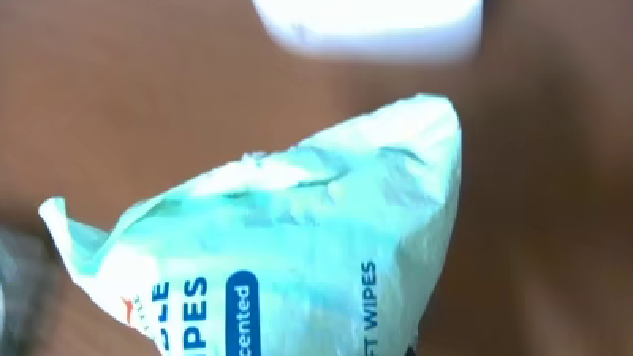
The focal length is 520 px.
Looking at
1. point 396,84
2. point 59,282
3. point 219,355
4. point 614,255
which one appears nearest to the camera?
point 219,355

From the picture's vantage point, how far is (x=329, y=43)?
0.216 metres

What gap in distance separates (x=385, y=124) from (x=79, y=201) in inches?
7.29

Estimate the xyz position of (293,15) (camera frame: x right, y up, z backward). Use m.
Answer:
(-0.009, 0.066, -0.214)

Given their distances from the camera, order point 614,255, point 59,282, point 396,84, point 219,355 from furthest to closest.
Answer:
point 59,282, point 396,84, point 614,255, point 219,355

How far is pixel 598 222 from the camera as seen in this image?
6.61 inches

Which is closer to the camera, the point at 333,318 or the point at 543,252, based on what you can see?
the point at 333,318

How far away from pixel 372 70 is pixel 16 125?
0.179 meters

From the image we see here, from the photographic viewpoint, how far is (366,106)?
0.203 metres

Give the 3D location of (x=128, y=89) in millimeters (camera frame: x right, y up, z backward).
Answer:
(-87, 41, -241)

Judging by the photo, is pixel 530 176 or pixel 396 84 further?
pixel 396 84

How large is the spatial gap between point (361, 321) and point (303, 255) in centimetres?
1.3

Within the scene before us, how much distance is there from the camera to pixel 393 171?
0.281 ft

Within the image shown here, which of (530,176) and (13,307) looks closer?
(530,176)

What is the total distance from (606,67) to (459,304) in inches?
3.85

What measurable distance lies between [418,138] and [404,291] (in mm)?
27

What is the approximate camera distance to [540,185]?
176 millimetres

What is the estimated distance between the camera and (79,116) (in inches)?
9.66

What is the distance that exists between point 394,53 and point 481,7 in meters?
0.036

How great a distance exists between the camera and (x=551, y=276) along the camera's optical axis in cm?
16.7

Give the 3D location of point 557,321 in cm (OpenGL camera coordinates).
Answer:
(7.8, -4.7, -16.3)

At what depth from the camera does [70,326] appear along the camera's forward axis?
0.707ft

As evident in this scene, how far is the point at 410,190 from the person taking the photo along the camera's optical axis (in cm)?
8.4
